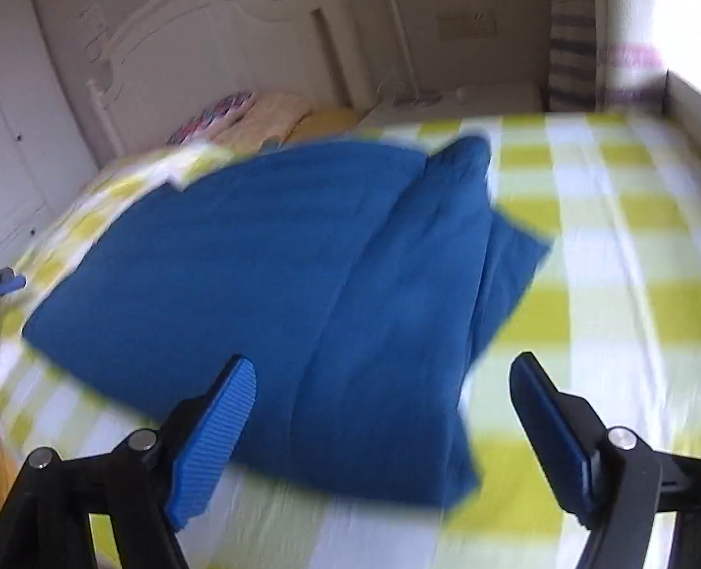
From where the picture was taken, pixel (284,439) is about 19 centimeters away.
Seen from the camera, pixel (478,340) lies at a depth of 22 centimeters.
Along the camera's viewing axis, pixel (521,215) is 32 centimeters out.
Along the camera's viewing axis, pixel (583,462) is 6 centimeters out.
The range offset of pixel (603,152) beyond pixel (64,421) is 9 centimeters.
By my estimate, pixel (192,510) is 7 centimeters from the camera.
Pixel (192,510) and pixel (478,340) are 18 centimeters apart.
